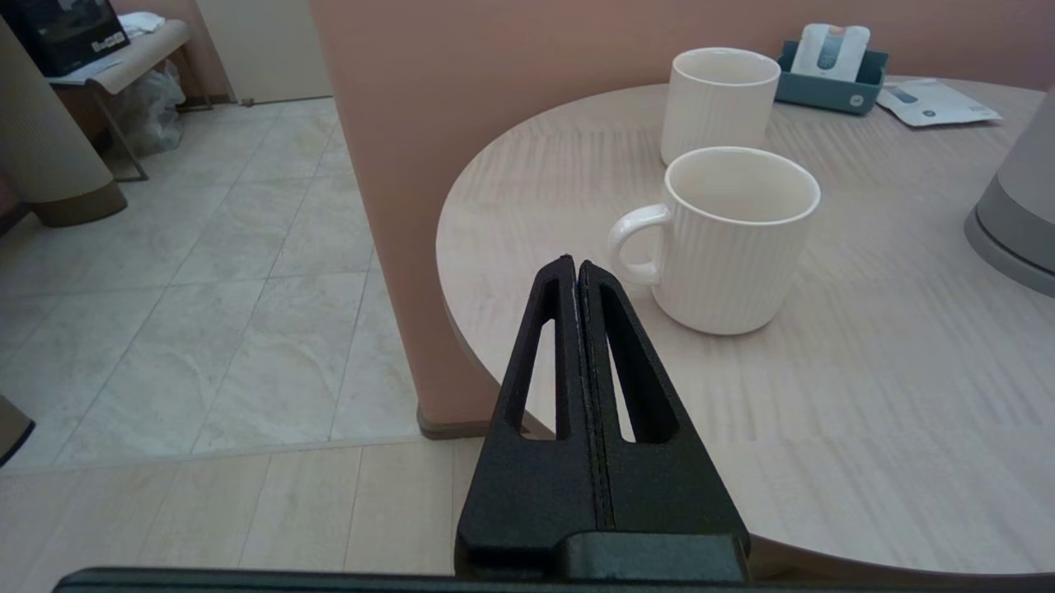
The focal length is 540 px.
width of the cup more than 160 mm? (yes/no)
No.
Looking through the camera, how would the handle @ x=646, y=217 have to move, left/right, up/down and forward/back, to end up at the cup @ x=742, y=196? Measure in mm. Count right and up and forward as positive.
[+74, +20, +37]
